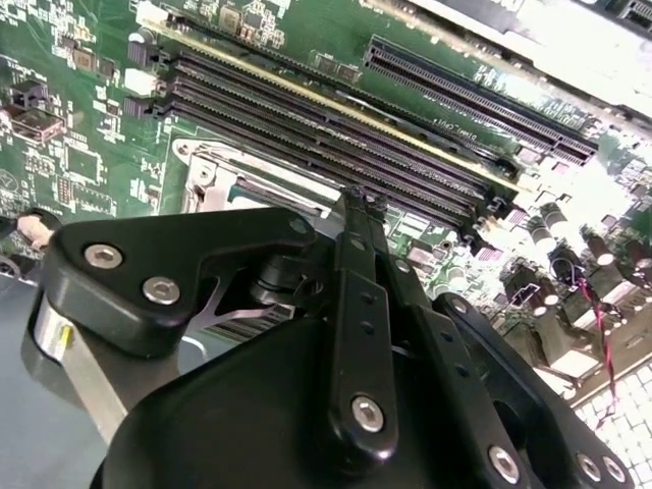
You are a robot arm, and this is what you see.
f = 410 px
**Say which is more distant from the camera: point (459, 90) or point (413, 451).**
Point (459, 90).

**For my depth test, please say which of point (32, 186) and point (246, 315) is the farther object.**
Point (32, 186).

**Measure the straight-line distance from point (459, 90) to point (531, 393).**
98 mm.

